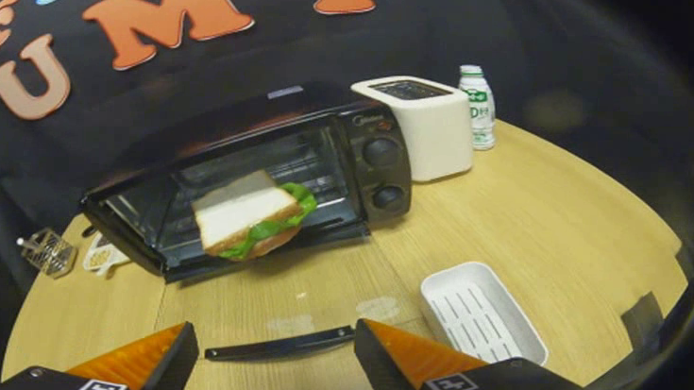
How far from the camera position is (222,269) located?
37.3 cm

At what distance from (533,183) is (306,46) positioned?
1.899 ft

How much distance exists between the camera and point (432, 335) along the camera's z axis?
26.3 cm

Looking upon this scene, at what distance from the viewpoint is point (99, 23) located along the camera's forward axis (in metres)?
0.450

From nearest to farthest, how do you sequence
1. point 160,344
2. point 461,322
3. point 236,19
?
point 160,344 → point 461,322 → point 236,19

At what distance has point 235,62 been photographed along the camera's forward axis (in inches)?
25.12

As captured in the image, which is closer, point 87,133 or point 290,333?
point 290,333

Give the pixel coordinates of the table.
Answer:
(558,219)

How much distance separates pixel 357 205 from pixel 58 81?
83.6cm

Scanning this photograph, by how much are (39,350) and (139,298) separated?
0.891 ft

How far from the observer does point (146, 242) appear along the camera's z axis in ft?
1.106

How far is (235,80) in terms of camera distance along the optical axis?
0.668 metres

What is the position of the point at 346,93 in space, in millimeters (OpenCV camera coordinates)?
(4, -144, 364)

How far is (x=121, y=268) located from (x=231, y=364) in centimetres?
33.0

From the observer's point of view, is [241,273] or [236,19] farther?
[236,19]

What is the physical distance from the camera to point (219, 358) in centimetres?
26.3

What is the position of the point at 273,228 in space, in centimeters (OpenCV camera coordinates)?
(-6.9, 3.6, 28.5)

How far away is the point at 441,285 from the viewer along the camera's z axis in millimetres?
295
